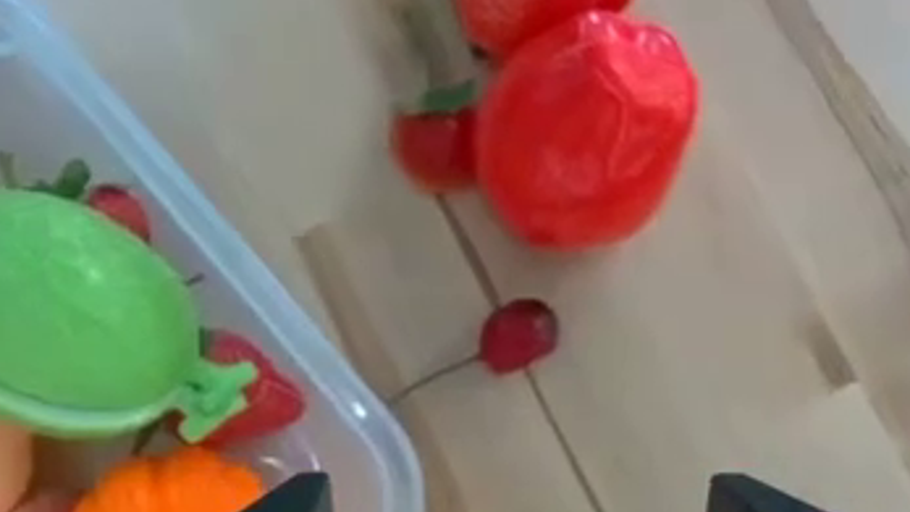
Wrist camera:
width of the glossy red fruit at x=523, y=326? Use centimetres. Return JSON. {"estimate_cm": 2.4}
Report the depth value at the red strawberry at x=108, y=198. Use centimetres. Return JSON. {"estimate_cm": 21.8}
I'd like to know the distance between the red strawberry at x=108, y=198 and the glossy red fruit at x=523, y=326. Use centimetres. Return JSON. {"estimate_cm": 11.3}
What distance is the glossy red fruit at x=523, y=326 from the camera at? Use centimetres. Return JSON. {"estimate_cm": 23.4}
